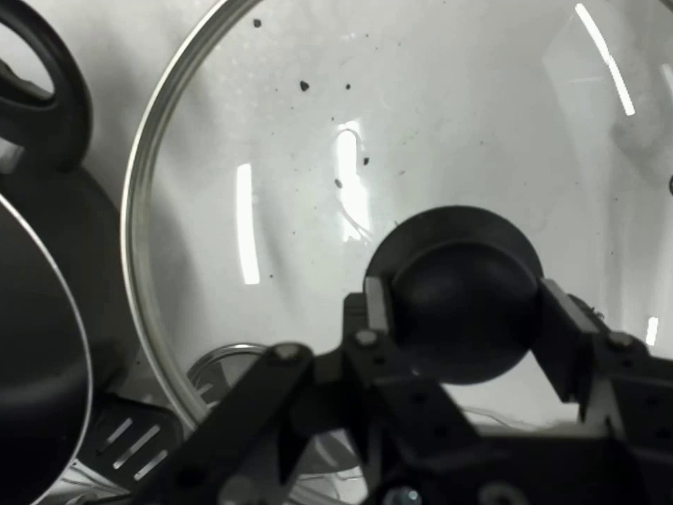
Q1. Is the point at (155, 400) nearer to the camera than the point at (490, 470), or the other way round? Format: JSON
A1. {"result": "point at (490, 470)"}

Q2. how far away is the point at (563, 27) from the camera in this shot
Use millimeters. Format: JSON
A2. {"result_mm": 292}

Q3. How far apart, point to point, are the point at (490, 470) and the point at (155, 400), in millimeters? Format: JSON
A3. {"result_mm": 347}

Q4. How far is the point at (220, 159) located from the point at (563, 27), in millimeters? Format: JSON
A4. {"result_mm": 221}

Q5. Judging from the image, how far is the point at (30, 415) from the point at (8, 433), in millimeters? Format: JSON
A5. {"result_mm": 18}

